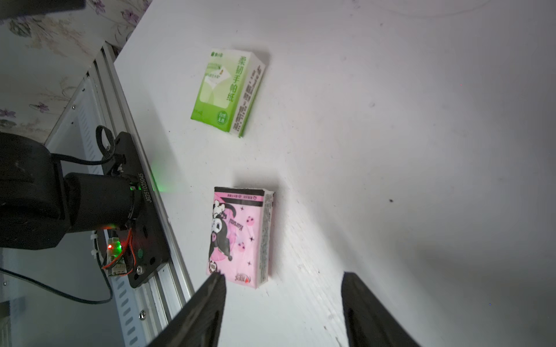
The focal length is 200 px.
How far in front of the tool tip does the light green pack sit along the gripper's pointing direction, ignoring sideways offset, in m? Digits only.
0.130
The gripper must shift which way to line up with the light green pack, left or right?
left
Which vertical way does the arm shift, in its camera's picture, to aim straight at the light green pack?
up
